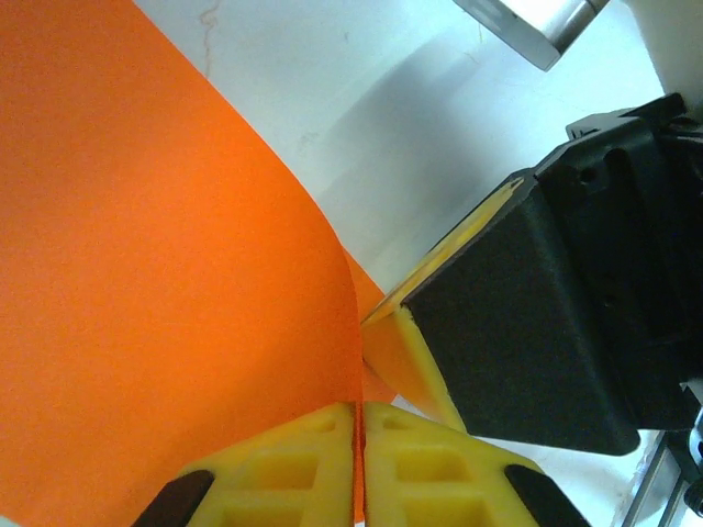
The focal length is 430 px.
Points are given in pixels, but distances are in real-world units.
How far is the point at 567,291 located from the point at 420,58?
0.102 m

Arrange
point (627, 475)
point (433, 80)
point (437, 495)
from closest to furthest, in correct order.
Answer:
point (437, 495), point (433, 80), point (627, 475)

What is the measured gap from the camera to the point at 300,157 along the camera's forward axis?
4.99 inches

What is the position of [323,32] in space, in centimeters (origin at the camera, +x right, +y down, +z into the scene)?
(-0.9, -7.0, 13.1)

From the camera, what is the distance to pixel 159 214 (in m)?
0.107

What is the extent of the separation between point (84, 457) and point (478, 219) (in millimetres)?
109

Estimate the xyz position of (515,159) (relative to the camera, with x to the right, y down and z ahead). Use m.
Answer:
(0.066, -0.041, 0.173)

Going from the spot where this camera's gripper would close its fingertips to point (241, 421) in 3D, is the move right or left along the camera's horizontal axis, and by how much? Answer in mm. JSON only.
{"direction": "left", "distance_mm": 32}

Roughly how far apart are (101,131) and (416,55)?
103mm

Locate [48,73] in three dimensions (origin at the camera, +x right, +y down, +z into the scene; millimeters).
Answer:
(-68, -43, 96)

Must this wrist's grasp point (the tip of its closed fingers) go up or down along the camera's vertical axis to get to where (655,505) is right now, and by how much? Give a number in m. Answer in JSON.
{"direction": "down", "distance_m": 0.093}

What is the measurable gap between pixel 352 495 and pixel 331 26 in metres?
0.128

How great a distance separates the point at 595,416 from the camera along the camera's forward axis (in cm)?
8.9

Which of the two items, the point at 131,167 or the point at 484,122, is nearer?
the point at 131,167

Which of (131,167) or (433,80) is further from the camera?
(433,80)

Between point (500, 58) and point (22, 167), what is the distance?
0.162 meters

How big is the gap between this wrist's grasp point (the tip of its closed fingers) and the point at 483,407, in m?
0.029

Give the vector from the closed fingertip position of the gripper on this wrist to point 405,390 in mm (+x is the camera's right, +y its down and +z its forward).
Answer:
(13, -1, 21)

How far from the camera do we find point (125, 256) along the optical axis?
10.3 cm

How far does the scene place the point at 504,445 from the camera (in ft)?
0.549

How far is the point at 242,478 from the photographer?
6.3 centimetres

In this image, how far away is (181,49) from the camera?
0.110 metres

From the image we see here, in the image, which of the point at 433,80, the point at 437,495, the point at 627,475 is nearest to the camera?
the point at 437,495

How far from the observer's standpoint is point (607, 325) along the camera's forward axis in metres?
0.089

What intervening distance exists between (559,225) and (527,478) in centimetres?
4.8

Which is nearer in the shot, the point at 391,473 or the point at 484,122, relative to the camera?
the point at 391,473

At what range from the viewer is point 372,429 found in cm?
7.6
